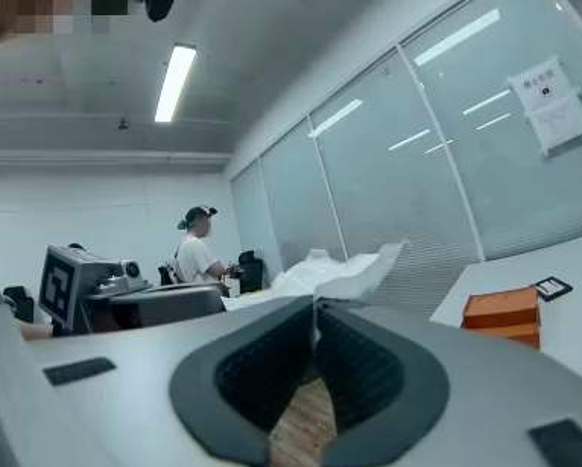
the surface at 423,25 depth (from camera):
3.3 ft.
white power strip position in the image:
White power strip not found.
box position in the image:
503,315
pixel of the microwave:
Can't see any microwave.
